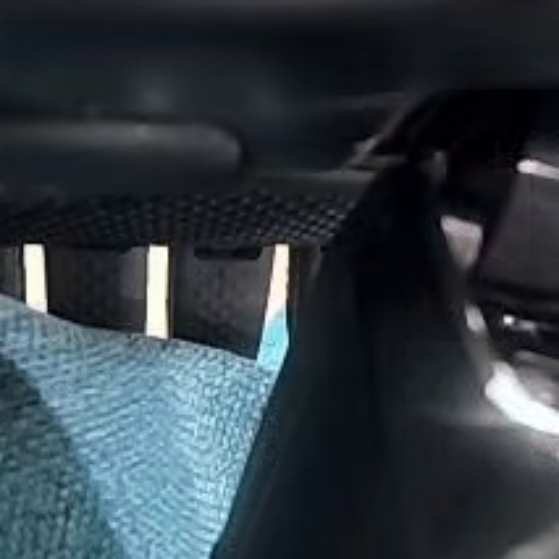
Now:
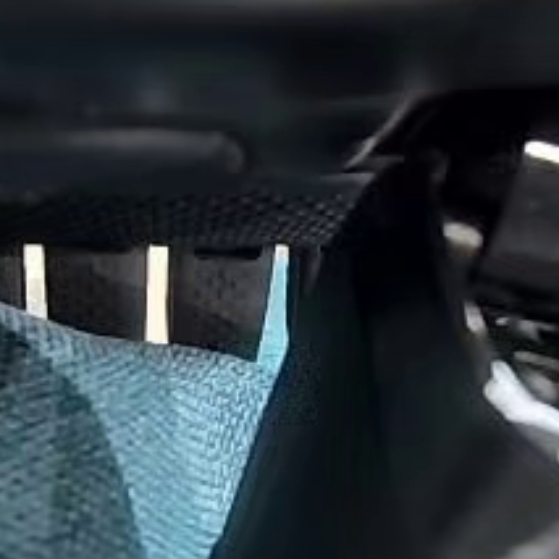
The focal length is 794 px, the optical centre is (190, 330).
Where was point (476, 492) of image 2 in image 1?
on the gripper
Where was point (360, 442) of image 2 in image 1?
on the gripper
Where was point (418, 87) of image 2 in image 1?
on the gripper
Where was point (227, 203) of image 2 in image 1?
on the gripper
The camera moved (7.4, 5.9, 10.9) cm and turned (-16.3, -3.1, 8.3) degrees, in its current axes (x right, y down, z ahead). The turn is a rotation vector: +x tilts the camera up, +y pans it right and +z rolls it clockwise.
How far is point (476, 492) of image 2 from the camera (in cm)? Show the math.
Match in image 1: it moves with the camera, so can't triangulate
Estimated depth: about 6.2 cm
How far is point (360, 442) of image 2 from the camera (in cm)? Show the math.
Match in image 1: it moves with the camera, so can't triangulate
Estimated depth: about 7.0 cm
